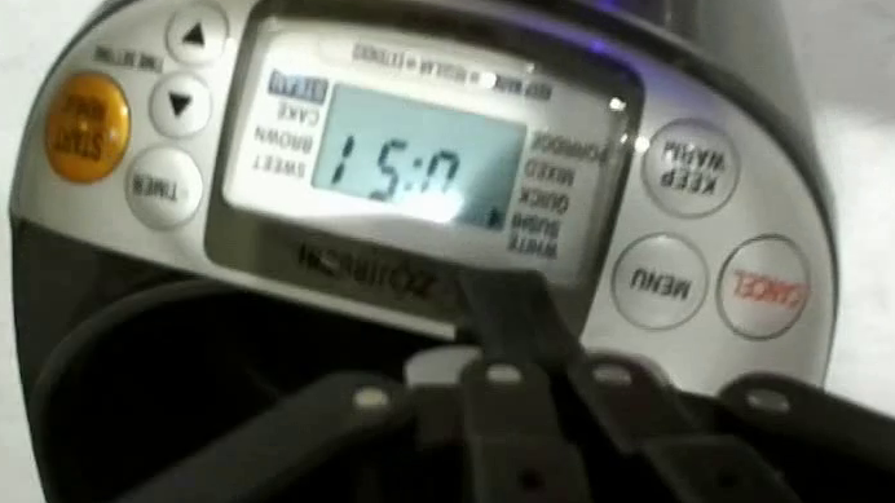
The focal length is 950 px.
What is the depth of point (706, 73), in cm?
18.9
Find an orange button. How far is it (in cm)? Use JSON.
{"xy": [87, 123], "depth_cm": 20.7}
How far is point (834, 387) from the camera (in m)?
0.431
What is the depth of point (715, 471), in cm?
9.9
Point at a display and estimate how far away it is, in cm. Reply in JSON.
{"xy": [414, 155], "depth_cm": 19.2}
